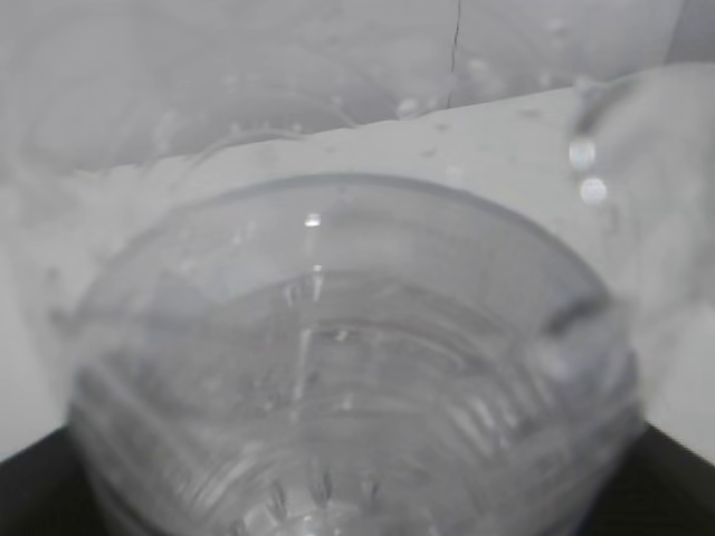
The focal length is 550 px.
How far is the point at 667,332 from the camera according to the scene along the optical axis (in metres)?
0.234

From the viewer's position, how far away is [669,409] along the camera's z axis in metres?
0.194

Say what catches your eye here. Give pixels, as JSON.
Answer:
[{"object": "bottle", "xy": [345, 369]}]

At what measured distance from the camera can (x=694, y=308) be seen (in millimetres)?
253

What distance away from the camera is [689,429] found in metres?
0.187

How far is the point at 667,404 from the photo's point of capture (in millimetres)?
195
